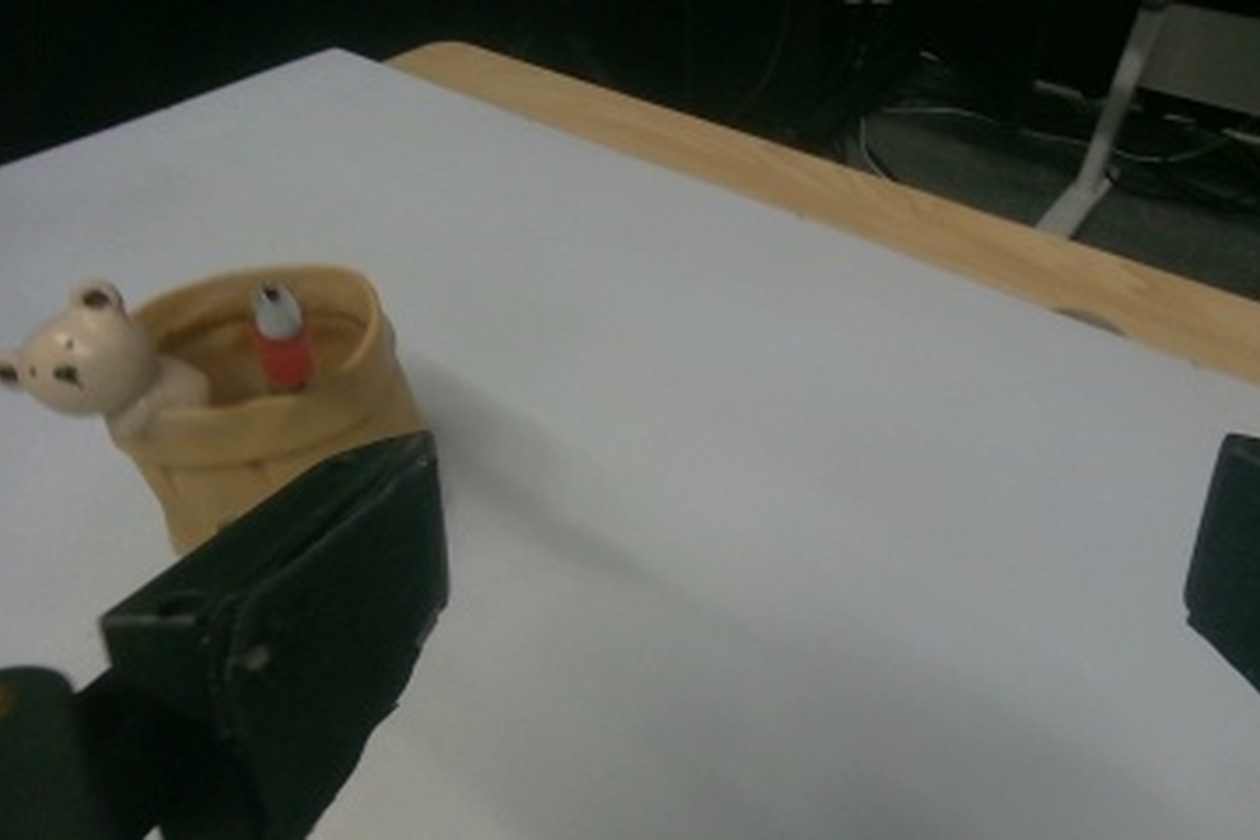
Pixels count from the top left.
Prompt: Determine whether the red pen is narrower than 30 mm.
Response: yes

